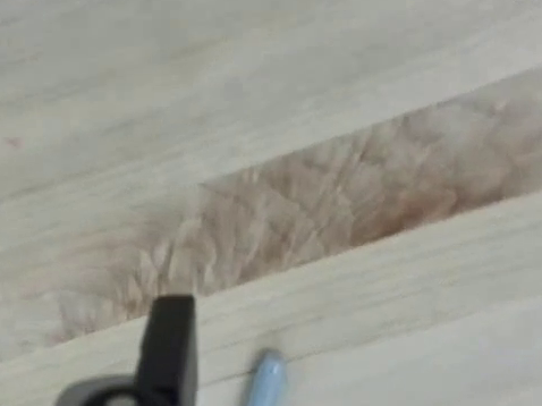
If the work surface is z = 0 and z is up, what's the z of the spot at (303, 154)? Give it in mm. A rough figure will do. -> about 0 millimeters
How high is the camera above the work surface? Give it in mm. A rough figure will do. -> about 249 millimeters
